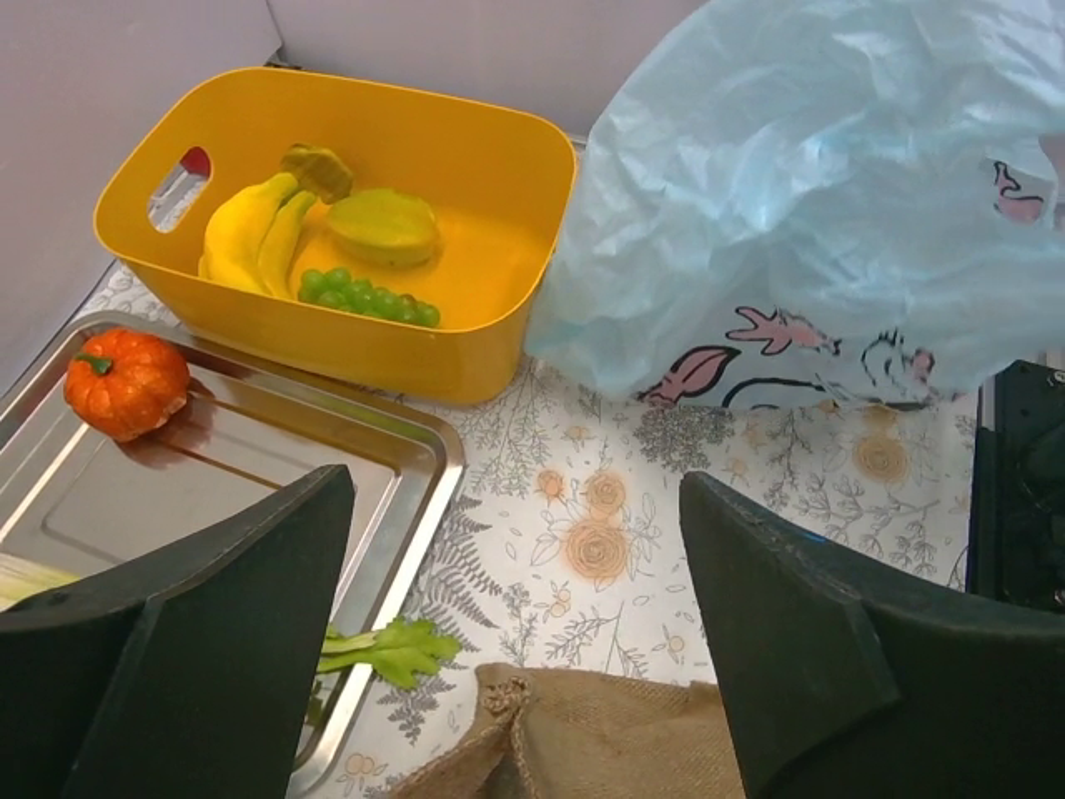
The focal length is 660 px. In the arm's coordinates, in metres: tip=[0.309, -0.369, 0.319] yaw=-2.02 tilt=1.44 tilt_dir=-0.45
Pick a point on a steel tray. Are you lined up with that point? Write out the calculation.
Steel tray: pixel (90, 503)
Going straight down, the gripper lands at: (520, 679)
Gap right in the image ≈ -0.306 m
Gap up in the image ≈ 0.118 m
Image right, in the arm's axes = (cos(yaw), sin(yaw)) = (cos(-2.02), sin(-2.02)) = (-0.434, -0.901)
Image up, in the arm's axes = (-sin(yaw), cos(yaw)) = (0.901, -0.434)
Move = gap right · image right + gap up · image up = -0.306 · (-0.434, -0.901) + 0.118 · (0.901, -0.434) = (0.239, 0.224) m
Goal = tip + move = (0.309, -0.369) + (0.239, 0.224) = (0.548, -0.145) m
Length of the move = √(0.239² + 0.224²) = 0.328 m
Lined up (within 0.02 m)? 0.328 ≥ 0.02, so no
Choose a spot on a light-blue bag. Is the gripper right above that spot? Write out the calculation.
Light-blue bag: pixel (811, 215)
Going straight down, the gripper lands at: (520, 679)
Gap right in the image ≈ 0.130 m
Gap up in the image ≈ 0.163 m
Image right, in the arm's axes = (cos(yaw), sin(yaw)) = (cos(-2.02), sin(-2.02)) = (-0.434, -0.901)
Image up, in the arm's axes = (-sin(yaw), cos(yaw)) = (0.901, -0.434)
Move = gap right · image right + gap up · image up = 0.130 · (-0.434, -0.901) + 0.163 · (0.901, -0.434) = (0.090, -0.188) m
Goal = tip + move = (0.309, -0.369) + (0.090, -0.188) = (0.399, -0.557) m
Length of the move = √(0.090² + (-0.188)²) = 0.208 m
Lined up (within 0.02 m)? 0.208 ≥ 0.02, so no
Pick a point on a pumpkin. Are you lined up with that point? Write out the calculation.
Pumpkin: pixel (127, 378)
Going straight down, the gripper lands at: (520, 679)
Gap right in the image ≈ -0.274 m
Gap up in the image ≈ 0.188 m
Image right, in the arm's axes = (cos(yaw), sin(yaw)) = (cos(-2.02), sin(-2.02)) = (-0.434, -0.901)
Image up, in the arm's axes = (-sin(yaw), cos(yaw)) = (0.901, -0.434)
Move = gap right · image right + gap up · image up = -0.274 · (-0.434, -0.901) + 0.188 · (0.901, -0.434) = (0.288, 0.165) m
Goal = tip + move = (0.309, -0.369) + (0.288, 0.165) = (0.597, -0.204) m
Length of the move = √(0.288² + 0.165²) = 0.332 m
Lined up (within 0.02 m)? 0.332 ≥ 0.02, so no
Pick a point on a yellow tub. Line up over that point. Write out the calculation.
Yellow tub: pixel (493, 167)
Going straight down, the gripper lands at: (520, 679)
Gap right in the image ≈ -0.025 m
Gap up in the image ≈ 0.378 m
Image right, in the arm's axes = (cos(yaw), sin(yaw)) = (cos(-2.02), sin(-2.02)) = (-0.434, -0.901)
Image up, in the arm's axes = (-sin(yaw), cos(yaw)) = (0.901, -0.434)
Move = gap right · image right + gap up · image up = -0.025 · (-0.434, -0.901) + 0.378 · (0.901, -0.434) = (0.351, -0.142) m
Goal = tip + move = (0.309, -0.369) + (0.351, -0.142) = (0.660, -0.511) m
Length of the move = √(0.351² + (-0.142)²) = 0.379 m
Lined up to begin with (within 0.02 m)? 0.379 ≥ 0.02, so no
